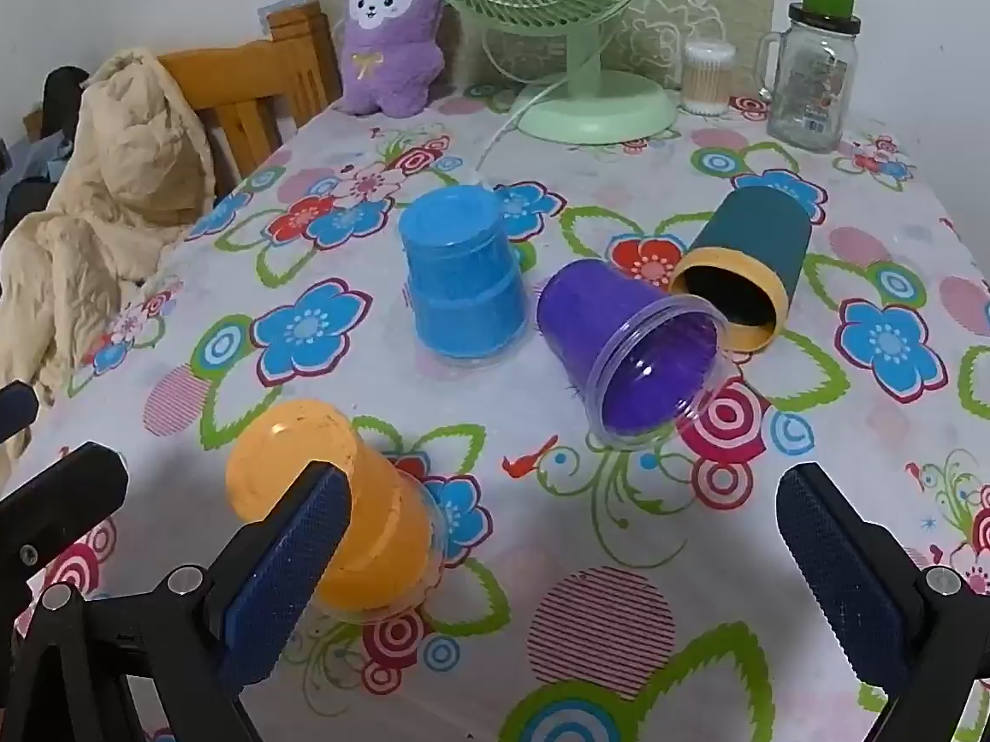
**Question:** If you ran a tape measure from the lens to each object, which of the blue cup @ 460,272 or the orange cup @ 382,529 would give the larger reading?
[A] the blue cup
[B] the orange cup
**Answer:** A

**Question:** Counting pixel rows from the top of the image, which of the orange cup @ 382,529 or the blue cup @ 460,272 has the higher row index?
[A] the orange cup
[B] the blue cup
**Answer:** A

